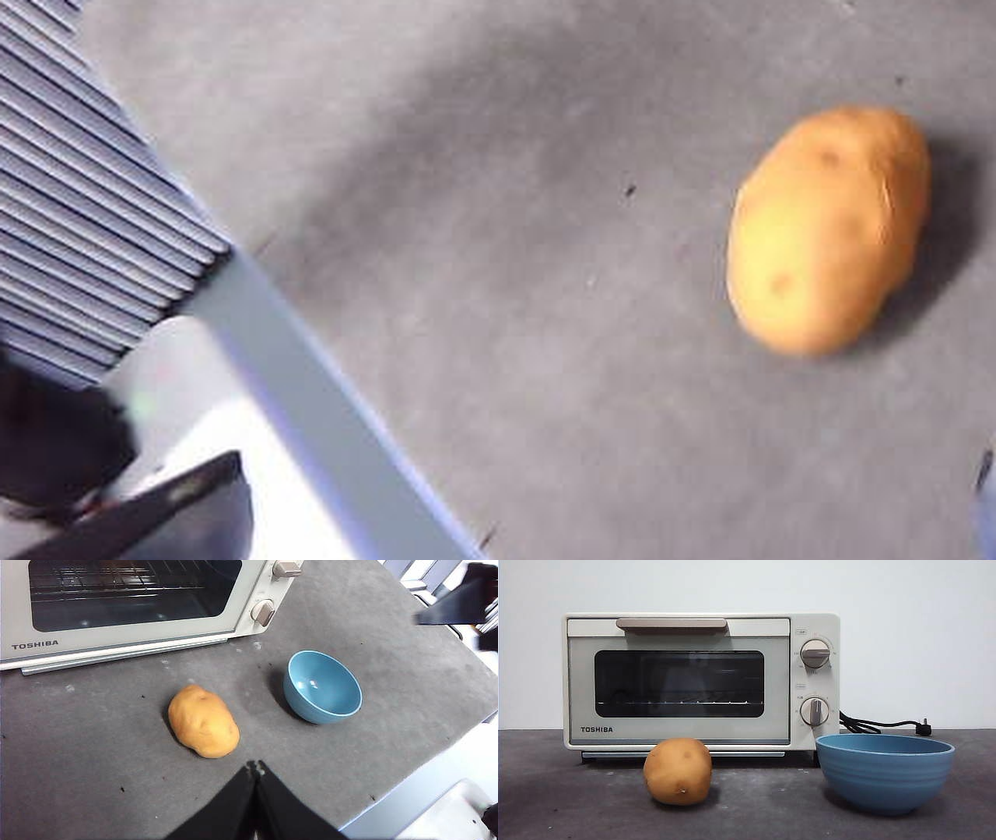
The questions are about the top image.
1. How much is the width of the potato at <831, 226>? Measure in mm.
66mm
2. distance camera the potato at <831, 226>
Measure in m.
0.351m
